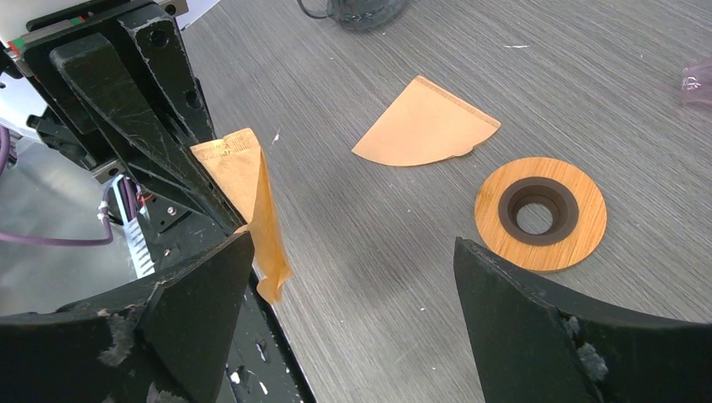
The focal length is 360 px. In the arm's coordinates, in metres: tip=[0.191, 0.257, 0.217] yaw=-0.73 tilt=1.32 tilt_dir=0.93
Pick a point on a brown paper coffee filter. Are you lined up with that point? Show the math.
Brown paper coffee filter: pixel (431, 128)
Going straight down, the gripper lands at: (428, 308)
Offset right in the image ~ 0.018 m
Offset up in the image ~ 0.184 m
Image right, in the arm's axes = (cos(yaw), sin(yaw)) = (cos(-0.73), sin(-0.73)) = (0.745, -0.667)
Image up, in the arm's axes = (-sin(yaw), cos(yaw)) = (0.667, 0.745)
Move = offset right * image right + offset up * image up = 0.018 * (0.745, -0.667) + 0.184 * (0.667, 0.745) = (0.136, 0.125) m
Target = tip + move = (0.191, 0.257) + (0.136, 0.125) = (0.327, 0.382) m
Distance to move = sqrt(0.136**2 + 0.125**2) = 0.185 m
Lined up (within 0.02 m)? 0.185 >= 0.02, so no
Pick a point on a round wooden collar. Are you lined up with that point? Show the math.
Round wooden collar: pixel (542, 180)
Going straight down, the gripper lands at: (428, 308)
Offset right in the image ~ 0.109 m
Offset up in the image ~ 0.097 m
Image right, in the arm's axes = (cos(yaw), sin(yaw)) = (cos(-0.73), sin(-0.73)) = (0.745, -0.667)
Image up, in the arm's axes = (-sin(yaw), cos(yaw)) = (0.667, 0.745)
Move = offset right * image right + offset up * image up = 0.109 * (0.745, -0.667) + 0.097 * (0.667, 0.745) = (0.146, 0.000) m
Target = tip + move = (0.191, 0.257) + (0.146, 0.000) = (0.337, 0.257) m
Distance to move = sqrt(0.146**2 + 0.000**2) = 0.146 m
Lined up (within 0.02 m)? 0.146 >= 0.02, so no
